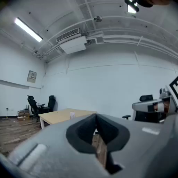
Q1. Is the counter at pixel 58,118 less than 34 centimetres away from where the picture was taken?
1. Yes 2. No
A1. 2

